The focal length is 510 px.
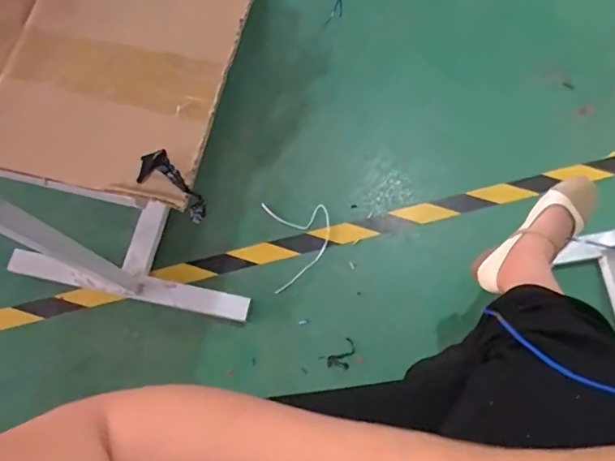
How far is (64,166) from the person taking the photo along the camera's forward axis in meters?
0.546

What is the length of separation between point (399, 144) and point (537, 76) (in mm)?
315

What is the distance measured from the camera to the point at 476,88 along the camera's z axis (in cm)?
103.4

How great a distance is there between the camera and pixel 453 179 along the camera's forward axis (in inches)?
42.46

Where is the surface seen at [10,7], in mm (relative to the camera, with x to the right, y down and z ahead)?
(-284, -213, 489)

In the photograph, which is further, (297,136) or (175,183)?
(297,136)

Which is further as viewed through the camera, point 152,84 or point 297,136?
point 297,136

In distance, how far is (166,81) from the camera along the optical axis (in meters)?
0.495

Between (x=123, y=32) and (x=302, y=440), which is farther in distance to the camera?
(x=123, y=32)

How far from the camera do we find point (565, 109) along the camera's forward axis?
1087 mm

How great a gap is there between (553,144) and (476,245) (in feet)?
0.939

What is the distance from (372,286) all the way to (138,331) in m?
0.467

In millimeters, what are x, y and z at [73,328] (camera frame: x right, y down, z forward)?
(-455, 190, 998)

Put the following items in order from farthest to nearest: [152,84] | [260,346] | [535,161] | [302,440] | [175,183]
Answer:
1. [535,161]
2. [260,346]
3. [152,84]
4. [175,183]
5. [302,440]

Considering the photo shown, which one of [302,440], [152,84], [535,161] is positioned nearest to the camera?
[302,440]

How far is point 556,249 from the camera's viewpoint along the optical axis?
775mm

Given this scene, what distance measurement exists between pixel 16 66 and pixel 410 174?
0.766 m

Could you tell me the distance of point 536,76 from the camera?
1.054 m

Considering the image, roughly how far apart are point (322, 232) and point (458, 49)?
17.65 inches

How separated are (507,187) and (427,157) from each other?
180 mm

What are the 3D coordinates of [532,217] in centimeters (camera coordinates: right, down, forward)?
(35.3, -2.0, 80.3)

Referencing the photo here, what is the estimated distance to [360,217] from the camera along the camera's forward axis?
1059mm

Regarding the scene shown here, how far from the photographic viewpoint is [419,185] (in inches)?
42.14
